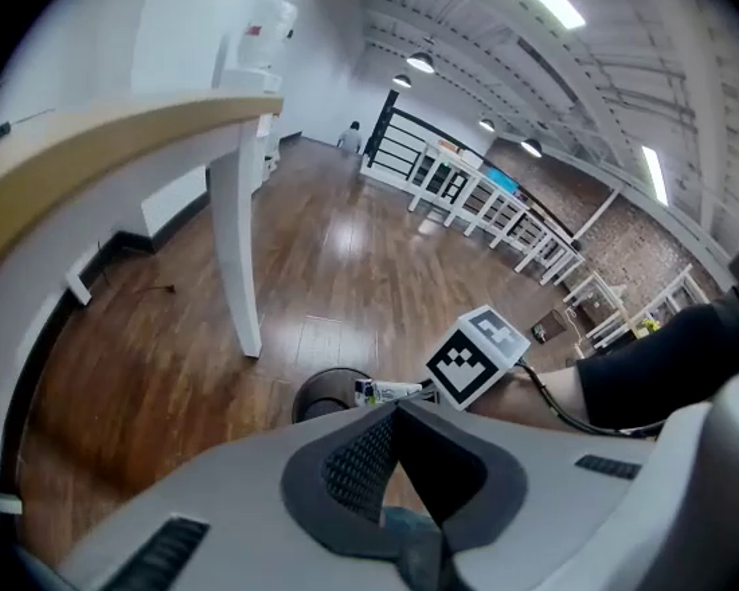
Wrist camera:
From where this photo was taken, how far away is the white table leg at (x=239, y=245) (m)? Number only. 0.341
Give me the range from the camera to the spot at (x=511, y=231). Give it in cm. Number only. 307.1
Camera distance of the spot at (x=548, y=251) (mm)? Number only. 3152
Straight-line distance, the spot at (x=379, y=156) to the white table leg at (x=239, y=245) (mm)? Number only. 2849
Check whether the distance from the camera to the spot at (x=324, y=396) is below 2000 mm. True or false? True.
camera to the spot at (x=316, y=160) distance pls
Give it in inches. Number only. 91.9
